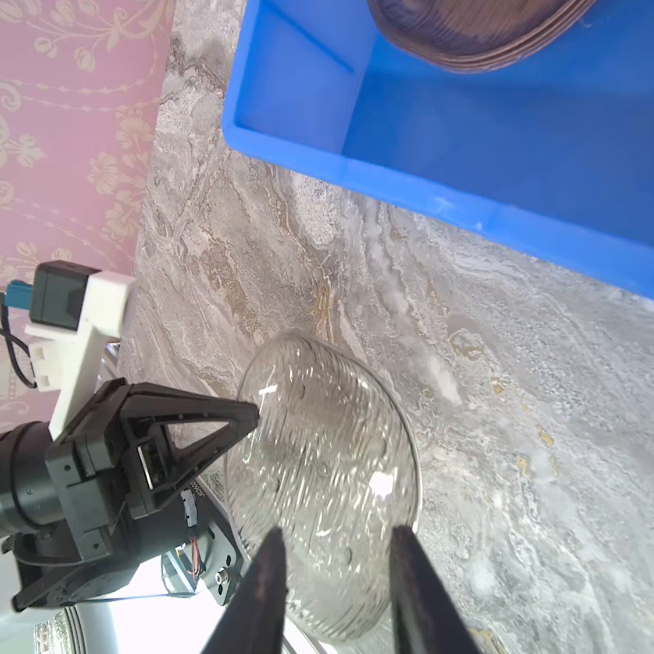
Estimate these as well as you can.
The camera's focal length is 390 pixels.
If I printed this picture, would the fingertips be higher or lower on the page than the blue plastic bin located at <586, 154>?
lower
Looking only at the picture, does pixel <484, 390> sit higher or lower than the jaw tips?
higher
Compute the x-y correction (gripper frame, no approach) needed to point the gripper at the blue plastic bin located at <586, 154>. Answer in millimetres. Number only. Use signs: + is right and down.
[125, -73]
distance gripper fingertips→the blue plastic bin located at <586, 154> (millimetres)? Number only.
208
